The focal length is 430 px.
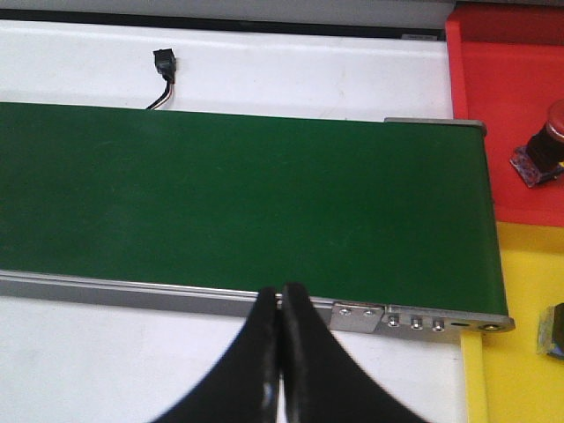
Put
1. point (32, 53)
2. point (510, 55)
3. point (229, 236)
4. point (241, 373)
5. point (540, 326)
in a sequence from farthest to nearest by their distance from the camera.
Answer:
point (32, 53)
point (510, 55)
point (540, 326)
point (229, 236)
point (241, 373)

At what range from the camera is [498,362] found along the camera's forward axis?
32.2 centimetres

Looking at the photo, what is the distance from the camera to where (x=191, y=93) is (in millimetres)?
466

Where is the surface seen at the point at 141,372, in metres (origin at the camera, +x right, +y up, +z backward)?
(-0.105, -0.130, -0.334)

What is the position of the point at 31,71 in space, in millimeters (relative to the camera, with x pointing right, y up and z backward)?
(-279, 146, -493)

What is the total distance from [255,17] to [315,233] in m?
0.312

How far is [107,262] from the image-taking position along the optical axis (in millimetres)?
304

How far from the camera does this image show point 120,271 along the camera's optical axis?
0.300 m

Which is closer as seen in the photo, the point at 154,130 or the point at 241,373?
the point at 241,373

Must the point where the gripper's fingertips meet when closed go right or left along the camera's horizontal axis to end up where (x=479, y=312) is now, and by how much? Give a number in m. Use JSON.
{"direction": "right", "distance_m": 0.123}

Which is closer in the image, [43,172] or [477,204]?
[477,204]

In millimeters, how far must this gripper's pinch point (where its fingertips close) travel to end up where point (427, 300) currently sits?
190

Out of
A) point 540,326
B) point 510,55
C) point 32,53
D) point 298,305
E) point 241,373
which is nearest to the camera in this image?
point 241,373

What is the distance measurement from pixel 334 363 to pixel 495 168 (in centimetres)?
38.2

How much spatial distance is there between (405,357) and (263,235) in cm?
14.3

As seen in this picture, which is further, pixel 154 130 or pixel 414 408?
pixel 154 130

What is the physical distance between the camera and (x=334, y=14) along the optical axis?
0.487 metres

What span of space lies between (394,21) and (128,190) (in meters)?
0.345

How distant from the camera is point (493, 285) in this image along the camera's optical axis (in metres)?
0.283

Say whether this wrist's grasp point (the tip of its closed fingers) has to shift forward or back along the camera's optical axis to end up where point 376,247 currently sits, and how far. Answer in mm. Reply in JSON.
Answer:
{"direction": "forward", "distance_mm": 183}

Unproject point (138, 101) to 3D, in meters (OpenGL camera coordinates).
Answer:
(-0.149, 0.106, -0.463)

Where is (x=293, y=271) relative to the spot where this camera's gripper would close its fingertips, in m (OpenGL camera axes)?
(0.007, -0.016, -0.177)

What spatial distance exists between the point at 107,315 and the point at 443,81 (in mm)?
394

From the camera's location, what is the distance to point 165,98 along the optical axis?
0.458m

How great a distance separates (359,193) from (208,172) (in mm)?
116

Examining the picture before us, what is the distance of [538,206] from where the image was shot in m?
0.382

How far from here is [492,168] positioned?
40.3cm
